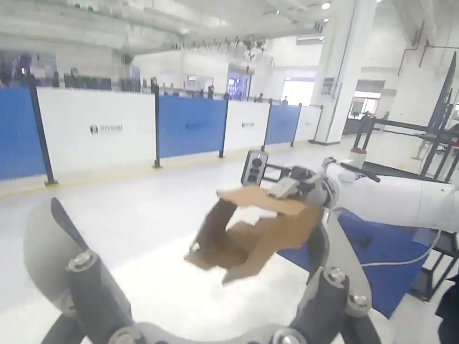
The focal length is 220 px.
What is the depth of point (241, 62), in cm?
614.4
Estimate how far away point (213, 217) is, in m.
0.234
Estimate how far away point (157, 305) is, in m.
0.500
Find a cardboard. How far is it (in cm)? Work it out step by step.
Location: (243, 248)
Edges: (230, 281), (272, 198)
Size in the image = sqrt((272 - 230)^2 + (281 - 198)^2) = 93 px
Real size: about 10.4 cm
Distance from the camera = focal length * real size / size in the image = 220 * 10.4 / 93 = 24.6 cm
